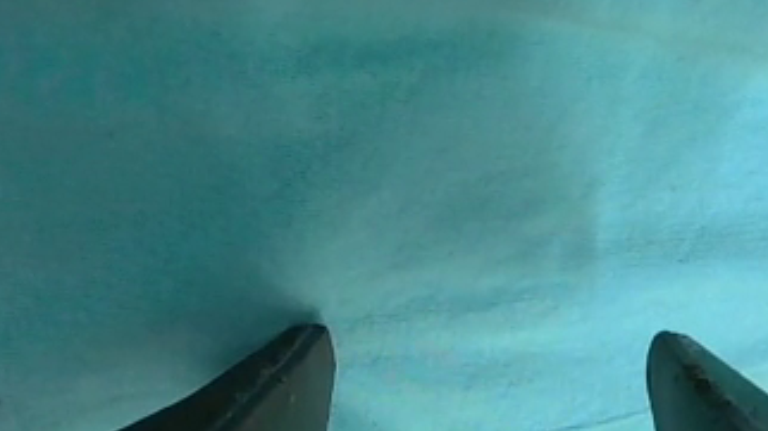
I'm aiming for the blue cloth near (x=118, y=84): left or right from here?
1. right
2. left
2.
